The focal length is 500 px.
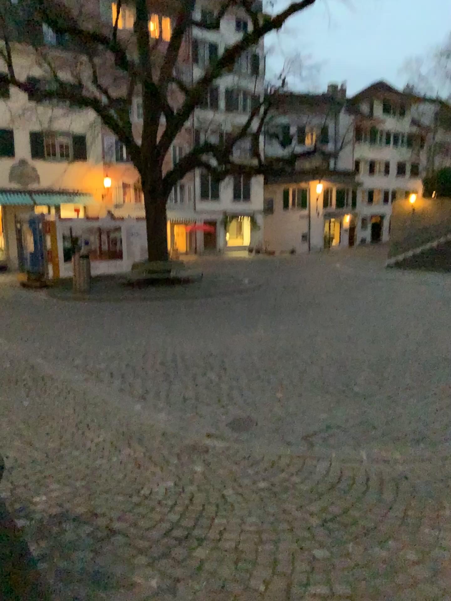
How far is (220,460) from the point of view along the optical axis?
144 inches

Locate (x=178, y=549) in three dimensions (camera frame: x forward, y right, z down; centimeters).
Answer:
(243, -23, 125)

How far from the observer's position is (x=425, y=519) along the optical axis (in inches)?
110

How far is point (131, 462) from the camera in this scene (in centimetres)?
358

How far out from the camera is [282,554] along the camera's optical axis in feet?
7.95

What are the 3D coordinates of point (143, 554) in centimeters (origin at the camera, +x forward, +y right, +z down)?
(237, -39, 125)

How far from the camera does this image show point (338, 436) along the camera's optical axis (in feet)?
13.4

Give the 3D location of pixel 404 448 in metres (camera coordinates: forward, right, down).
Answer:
(3.82, 1.38, 1.19)

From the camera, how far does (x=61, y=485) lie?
124 inches

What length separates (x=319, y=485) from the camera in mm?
3230

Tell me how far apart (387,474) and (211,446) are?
1336mm

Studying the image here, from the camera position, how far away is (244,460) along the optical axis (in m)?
3.66

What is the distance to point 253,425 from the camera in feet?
14.4

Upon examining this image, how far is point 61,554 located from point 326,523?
1396mm
